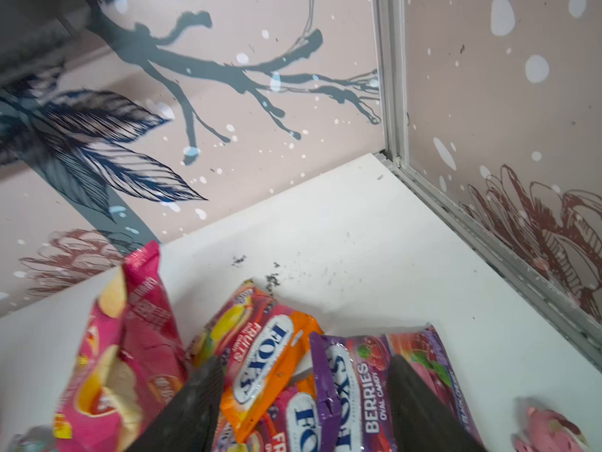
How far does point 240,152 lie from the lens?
519 mm

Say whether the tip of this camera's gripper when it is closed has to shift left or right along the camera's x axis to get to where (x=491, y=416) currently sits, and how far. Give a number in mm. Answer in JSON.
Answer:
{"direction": "right", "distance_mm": 173}

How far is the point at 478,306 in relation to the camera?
29.2 centimetres

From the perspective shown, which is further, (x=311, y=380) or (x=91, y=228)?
(x=91, y=228)

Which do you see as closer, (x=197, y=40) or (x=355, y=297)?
(x=355, y=297)

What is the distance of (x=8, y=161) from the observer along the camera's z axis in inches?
17.14

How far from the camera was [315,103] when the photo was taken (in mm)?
495

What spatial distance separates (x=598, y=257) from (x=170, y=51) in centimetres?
60.4

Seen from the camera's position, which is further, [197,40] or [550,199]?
[197,40]

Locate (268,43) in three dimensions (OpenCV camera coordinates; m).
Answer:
(-0.054, -0.286, 0.422)

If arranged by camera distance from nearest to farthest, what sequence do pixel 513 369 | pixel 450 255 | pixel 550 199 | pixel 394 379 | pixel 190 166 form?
pixel 394 379 < pixel 513 369 < pixel 550 199 < pixel 450 255 < pixel 190 166

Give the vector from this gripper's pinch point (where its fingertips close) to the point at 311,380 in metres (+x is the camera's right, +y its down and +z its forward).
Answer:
(0.011, 0.105, 0.178)

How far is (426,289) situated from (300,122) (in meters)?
0.37

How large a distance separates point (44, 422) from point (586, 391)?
0.65 metres

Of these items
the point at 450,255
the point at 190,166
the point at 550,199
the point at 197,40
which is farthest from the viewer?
the point at 190,166

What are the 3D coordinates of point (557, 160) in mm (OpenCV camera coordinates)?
(260, -62, 250)

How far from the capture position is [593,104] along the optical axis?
0.20 m

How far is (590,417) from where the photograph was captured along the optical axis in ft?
0.69

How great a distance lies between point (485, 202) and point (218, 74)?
18.67 inches

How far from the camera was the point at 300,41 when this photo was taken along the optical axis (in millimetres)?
428

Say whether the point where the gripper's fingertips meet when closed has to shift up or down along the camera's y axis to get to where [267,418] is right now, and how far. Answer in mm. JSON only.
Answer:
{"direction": "down", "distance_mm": 130}

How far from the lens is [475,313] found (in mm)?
288

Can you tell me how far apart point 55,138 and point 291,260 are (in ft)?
1.45

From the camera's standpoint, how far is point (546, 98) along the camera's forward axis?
0.23m

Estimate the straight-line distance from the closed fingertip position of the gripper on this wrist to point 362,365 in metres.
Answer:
0.18

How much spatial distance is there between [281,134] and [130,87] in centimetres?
26.2

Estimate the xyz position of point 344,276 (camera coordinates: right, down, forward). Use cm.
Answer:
(6.5, 6.9, 37.6)
